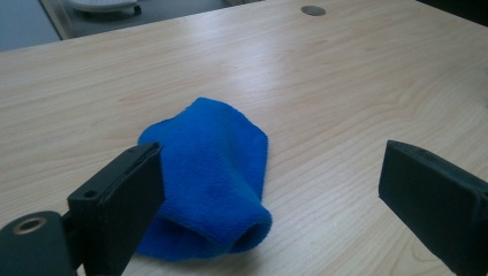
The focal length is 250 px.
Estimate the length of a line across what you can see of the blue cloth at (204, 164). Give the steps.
True size ≈ 12.8 cm
Opposite edges: (204, 98), (204, 258)
Apparent size = 258 - 98 = 160 px
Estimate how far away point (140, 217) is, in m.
0.076
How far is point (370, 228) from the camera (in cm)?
20.3
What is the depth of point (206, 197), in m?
0.149
